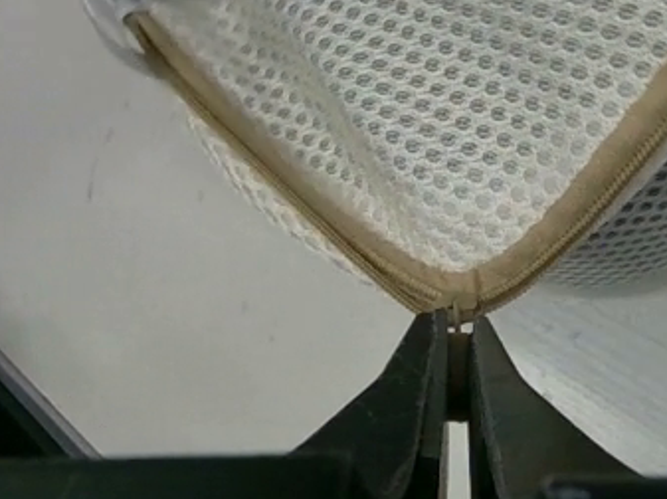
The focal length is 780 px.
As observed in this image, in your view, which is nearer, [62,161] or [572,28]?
[572,28]

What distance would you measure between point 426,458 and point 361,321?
25.4 centimetres

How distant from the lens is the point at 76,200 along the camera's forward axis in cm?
49.4

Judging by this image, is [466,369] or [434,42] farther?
[434,42]

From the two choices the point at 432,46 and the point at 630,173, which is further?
the point at 432,46

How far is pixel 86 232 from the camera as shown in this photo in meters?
0.481

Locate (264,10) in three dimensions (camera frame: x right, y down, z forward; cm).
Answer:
(-1.6, -5.6, 18.4)

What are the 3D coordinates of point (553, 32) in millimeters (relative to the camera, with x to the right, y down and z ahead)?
(40, -40, 136)

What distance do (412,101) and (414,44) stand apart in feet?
0.038

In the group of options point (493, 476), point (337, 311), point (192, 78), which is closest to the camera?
point (493, 476)

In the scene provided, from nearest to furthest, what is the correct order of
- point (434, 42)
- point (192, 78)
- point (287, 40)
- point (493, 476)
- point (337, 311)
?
1. point (493, 476)
2. point (434, 42)
3. point (287, 40)
4. point (192, 78)
5. point (337, 311)

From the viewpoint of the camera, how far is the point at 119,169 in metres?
0.470

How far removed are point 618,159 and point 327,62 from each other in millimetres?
68

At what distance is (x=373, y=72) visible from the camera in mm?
159

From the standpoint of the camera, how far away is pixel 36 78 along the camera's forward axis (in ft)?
1.793

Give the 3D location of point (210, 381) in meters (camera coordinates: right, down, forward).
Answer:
(-0.057, 0.063, 0.393)

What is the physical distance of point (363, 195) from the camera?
0.163 metres

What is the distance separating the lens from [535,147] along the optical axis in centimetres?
14.1

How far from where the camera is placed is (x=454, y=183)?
15.0 centimetres

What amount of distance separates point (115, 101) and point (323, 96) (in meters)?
0.340

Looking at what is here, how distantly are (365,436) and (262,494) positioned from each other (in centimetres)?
5.7

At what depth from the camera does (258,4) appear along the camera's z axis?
0.611ft

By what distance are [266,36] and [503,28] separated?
63 millimetres
